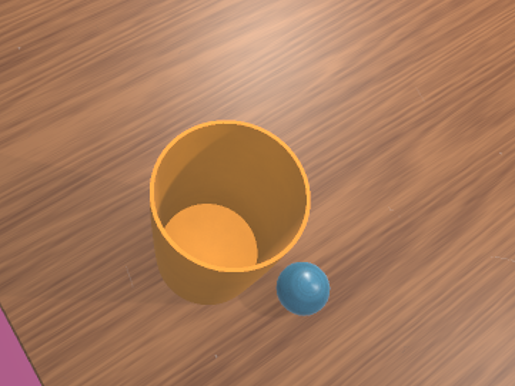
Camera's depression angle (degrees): 67
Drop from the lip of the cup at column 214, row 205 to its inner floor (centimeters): 14.1
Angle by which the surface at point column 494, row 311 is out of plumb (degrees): 90
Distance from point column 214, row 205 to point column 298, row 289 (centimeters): 10.4
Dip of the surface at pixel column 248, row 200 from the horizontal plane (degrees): 88
